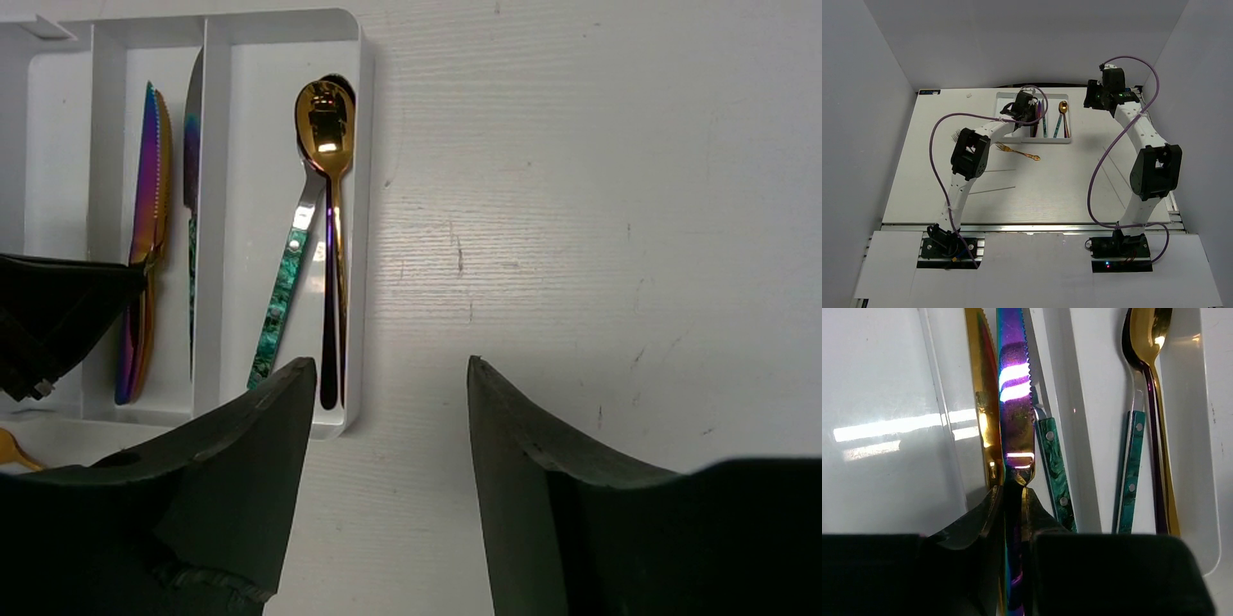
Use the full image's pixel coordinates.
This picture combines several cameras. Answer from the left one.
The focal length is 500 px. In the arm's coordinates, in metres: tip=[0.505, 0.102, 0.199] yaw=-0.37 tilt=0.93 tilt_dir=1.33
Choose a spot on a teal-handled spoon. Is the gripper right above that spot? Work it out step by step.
Teal-handled spoon: at (283, 302)
Going straight down, the gripper lands at: (447, 351)
Error right in the picture: about -0.107 m
Error up in the picture: about 0.030 m
Picture right, in the arm's axes = (cos(yaw), sin(yaw)) = (cos(-0.37), sin(-0.37)) = (0.932, -0.362)
Picture up, in the arm's axes = (-sin(yaw), cos(yaw)) = (0.362, 0.932)
Move = error right * picture right + error up * picture up = -0.107 * (0.932, -0.362) + 0.030 * (0.362, 0.932) = (-0.089, 0.067) m
Target = tip + move = (0.505, 0.102) + (-0.089, 0.067) = (0.416, 0.169) m
Distance to move = sqrt((-0.089)^2 + 0.067^2) = 0.111 m
Lined up (within 0.02 m)? 0.111 >= 0.02, so no
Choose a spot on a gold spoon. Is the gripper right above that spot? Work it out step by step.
Gold spoon: at (324, 124)
Going straight down, the gripper lands at: (447, 351)
Error right in the picture: about -0.074 m
Error up in the picture: about 0.140 m
Picture right, in the arm's axes = (cos(yaw), sin(yaw)) = (cos(-0.37), sin(-0.37)) = (0.932, -0.362)
Picture up, in the arm's axes = (-sin(yaw), cos(yaw)) = (0.362, 0.932)
Move = error right * picture right + error up * picture up = -0.074 * (0.932, -0.362) + 0.140 * (0.362, 0.932) = (-0.018, 0.157) m
Target = tip + move = (0.505, 0.102) + (-0.018, 0.157) = (0.487, 0.259) m
Distance to move = sqrt((-0.018)^2 + 0.157^2) = 0.158 m
Lined up (within 0.02 m)? 0.158 >= 0.02, so no
